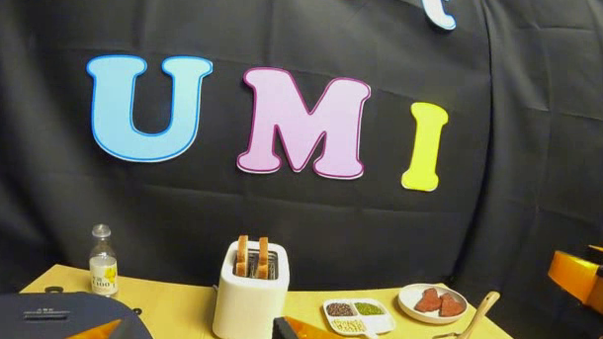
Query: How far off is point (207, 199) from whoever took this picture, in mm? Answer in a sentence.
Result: Point (207, 199) sits 737 millimeters from the camera.
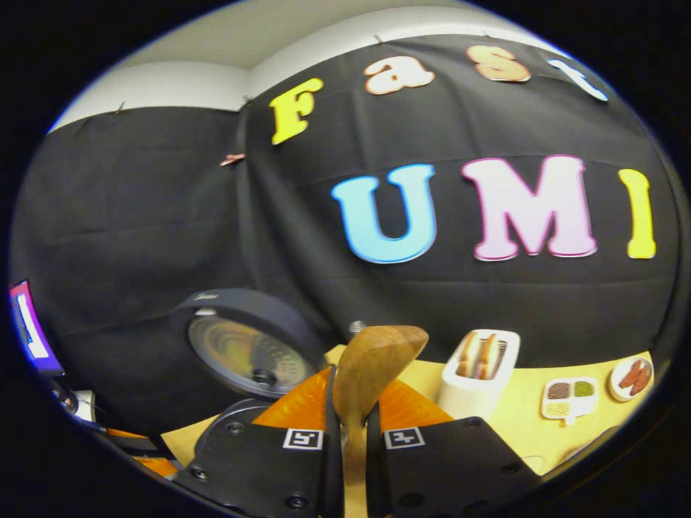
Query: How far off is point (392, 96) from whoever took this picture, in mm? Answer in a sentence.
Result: Point (392, 96) sits 570 millimeters from the camera.
